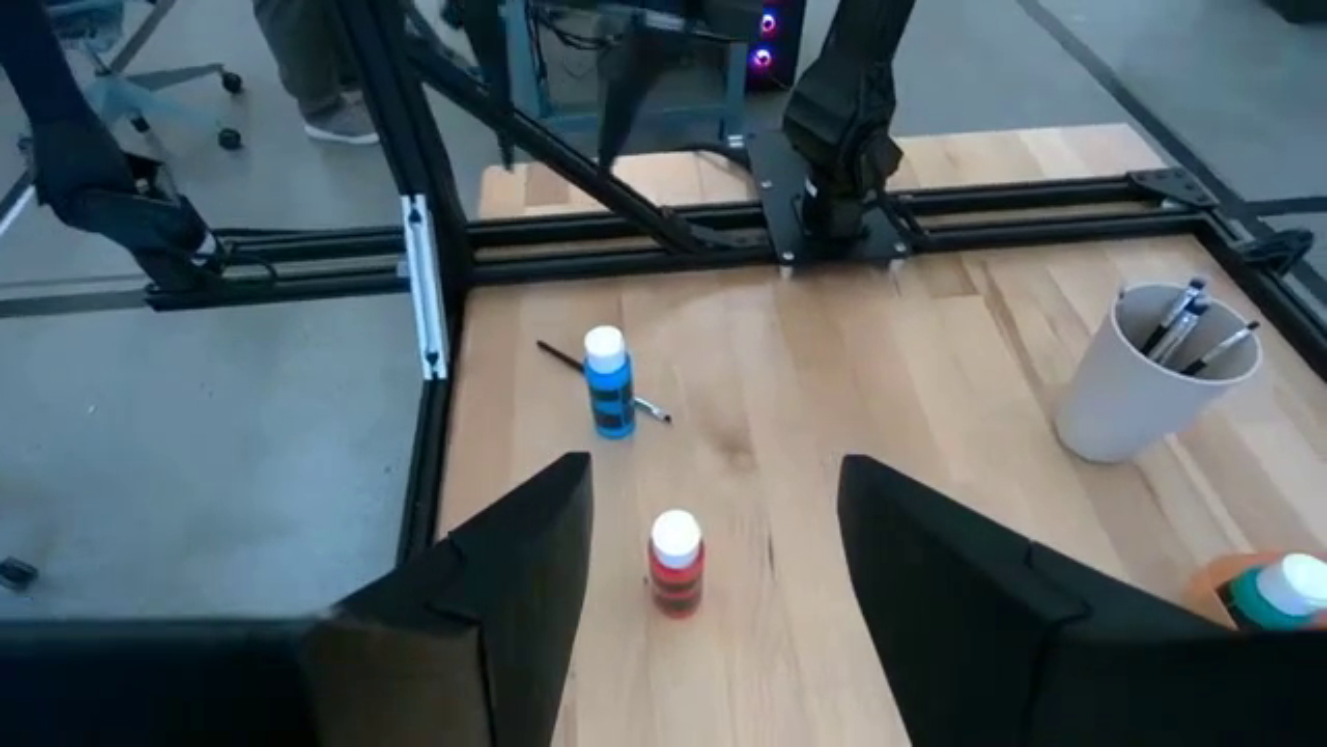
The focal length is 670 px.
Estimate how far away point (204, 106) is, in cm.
239.4
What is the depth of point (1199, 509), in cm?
48.1
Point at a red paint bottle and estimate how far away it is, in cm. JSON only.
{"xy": [674, 532], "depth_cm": 37.2}
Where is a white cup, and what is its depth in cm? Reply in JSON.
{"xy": [1131, 403], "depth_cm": 44.4}
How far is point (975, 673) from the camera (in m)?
0.07
